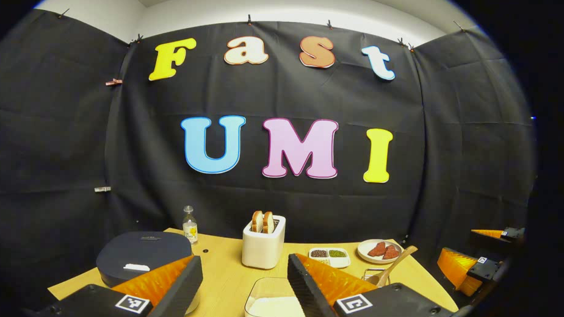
nearest to cam (the surface at (378, 138)|the surface at (121, 292))	the surface at (121, 292)
the surface at (173, 55) z-depth	35.3 in
distance from camera to the surface at (198, 41)	35.9 in
dist the surface at (198, 41) to the surface at (343, 194)	49.9 in
the surface at (189, 53) distance from viewpoint	35.9 in
